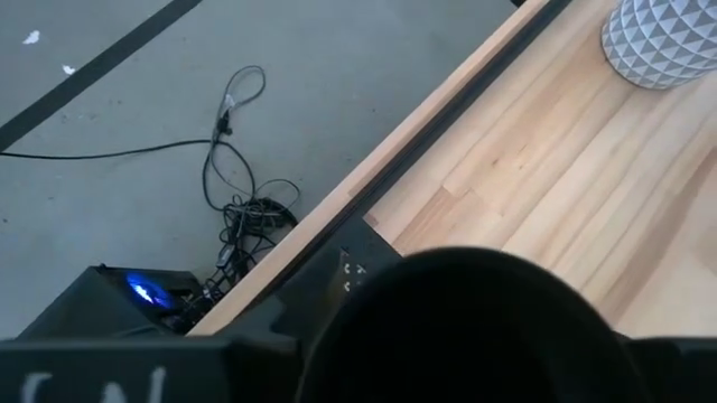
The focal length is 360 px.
the point at (361, 155) z distance from camera: 128.1 centimetres
the point at (248, 242) z distance from camera: 116.6 centimetres
the point at (603, 284) z distance from camera: 39.1 centimetres
the point at (270, 226) z distance from camera: 118.1 centimetres
